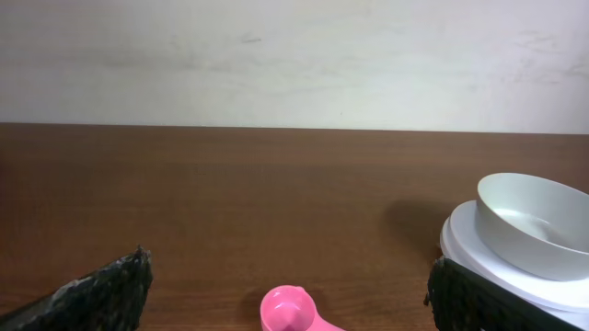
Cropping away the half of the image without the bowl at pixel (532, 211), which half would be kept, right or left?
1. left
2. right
2
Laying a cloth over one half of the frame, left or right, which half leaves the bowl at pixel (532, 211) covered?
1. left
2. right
2
